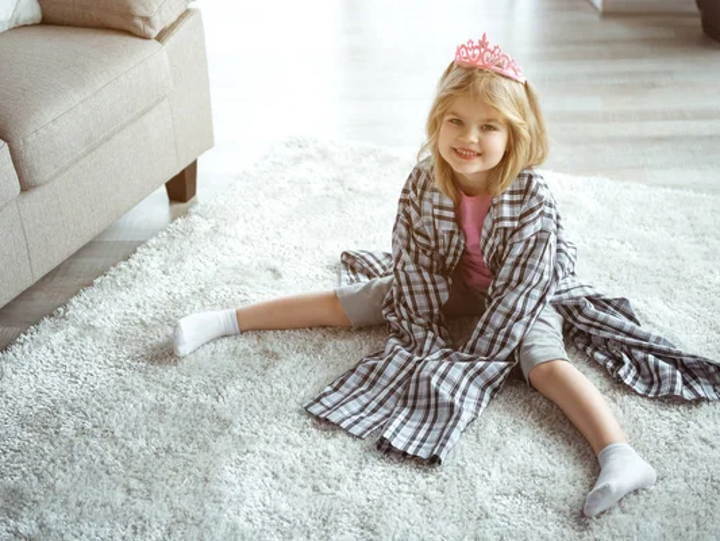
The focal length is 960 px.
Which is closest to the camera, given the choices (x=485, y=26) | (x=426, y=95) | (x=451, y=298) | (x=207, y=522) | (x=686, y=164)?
(x=207, y=522)

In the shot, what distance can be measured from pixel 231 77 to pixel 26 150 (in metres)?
1.69

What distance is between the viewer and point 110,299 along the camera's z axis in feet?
7.14

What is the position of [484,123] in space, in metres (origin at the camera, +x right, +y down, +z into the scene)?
(0.23, -0.27, 1.75)

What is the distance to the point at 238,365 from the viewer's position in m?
1.93

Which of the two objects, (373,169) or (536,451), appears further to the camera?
(373,169)

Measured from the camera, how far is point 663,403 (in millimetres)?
1780

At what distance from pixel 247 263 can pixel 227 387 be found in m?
0.51

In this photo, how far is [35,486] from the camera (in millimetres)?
1632

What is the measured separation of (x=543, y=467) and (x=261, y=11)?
321cm

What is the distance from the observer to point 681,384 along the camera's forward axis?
179 centimetres

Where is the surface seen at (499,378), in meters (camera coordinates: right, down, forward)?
(0.26, 0.20, 1.80)

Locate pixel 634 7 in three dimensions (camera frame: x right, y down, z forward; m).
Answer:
(1.18, -1.13, 4.12)

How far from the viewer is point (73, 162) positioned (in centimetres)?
215

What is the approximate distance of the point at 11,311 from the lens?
2.16 metres

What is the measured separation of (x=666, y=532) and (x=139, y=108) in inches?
59.4

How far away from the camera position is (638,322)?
197 cm

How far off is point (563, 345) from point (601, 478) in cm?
43

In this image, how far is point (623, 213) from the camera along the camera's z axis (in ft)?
8.06

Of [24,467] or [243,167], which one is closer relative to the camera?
[24,467]

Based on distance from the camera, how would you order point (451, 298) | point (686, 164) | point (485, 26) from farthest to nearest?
point (485, 26) > point (686, 164) > point (451, 298)

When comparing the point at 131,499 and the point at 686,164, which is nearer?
the point at 131,499

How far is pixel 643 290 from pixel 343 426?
805 millimetres
